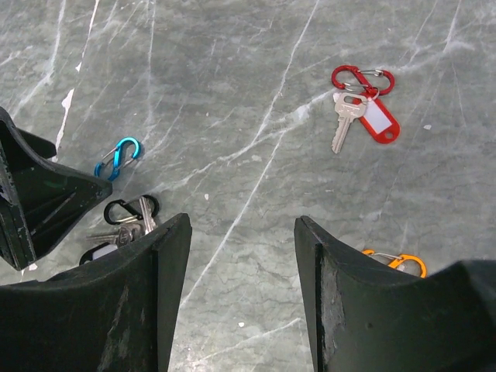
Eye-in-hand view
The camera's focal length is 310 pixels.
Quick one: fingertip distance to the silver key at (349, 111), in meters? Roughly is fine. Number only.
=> 0.15
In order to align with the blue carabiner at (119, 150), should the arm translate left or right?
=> left
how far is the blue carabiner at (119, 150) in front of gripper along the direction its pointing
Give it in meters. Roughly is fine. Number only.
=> 0.12
